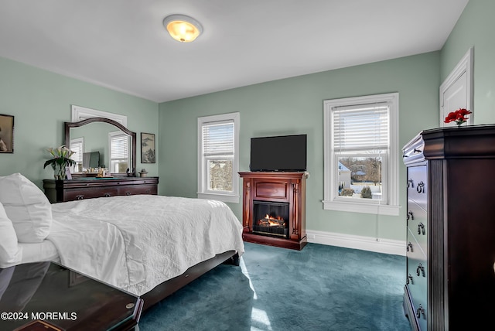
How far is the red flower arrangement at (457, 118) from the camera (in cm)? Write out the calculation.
Opposite edges: (443, 123), (471, 112)
True size ≈ 16.5 cm
Size in pixels = sqrt((471 - 443)^2 + (123 - 112)^2) = 30 px
Focal length ≈ 260 px
Distance = focal length * true size / size in pixels = 260 * 16.5 / 30 = 143.0 cm
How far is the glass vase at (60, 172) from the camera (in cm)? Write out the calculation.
Opposite edges: (62, 164), (62, 180)
True size ≈ 23.4 cm
Size in pixels = 180 - 164 = 16 px
Distance = focal length * true size / size in pixels = 260 * 23.4 / 16 = 380.2 cm
